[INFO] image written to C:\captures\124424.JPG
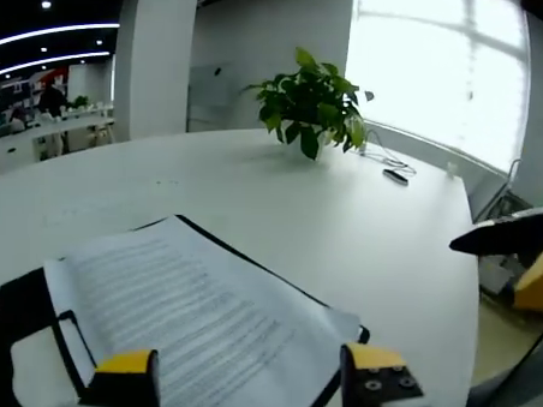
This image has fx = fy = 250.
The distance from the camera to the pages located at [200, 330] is 0.2m.
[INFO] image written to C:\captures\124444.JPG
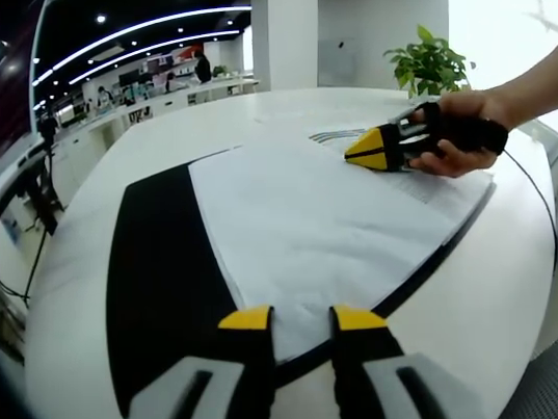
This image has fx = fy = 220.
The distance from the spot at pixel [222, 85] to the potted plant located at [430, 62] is 2.2m.
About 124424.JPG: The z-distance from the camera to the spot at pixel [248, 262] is 0.3m.
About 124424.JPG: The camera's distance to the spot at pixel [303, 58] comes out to 0.8m.
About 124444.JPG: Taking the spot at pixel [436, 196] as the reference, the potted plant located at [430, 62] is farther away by 0.4m.
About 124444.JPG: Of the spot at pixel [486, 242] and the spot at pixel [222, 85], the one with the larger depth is the spot at pixel [222, 85].
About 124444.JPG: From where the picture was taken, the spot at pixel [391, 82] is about 2.2m away.
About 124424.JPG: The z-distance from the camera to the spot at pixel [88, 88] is 4.6m.
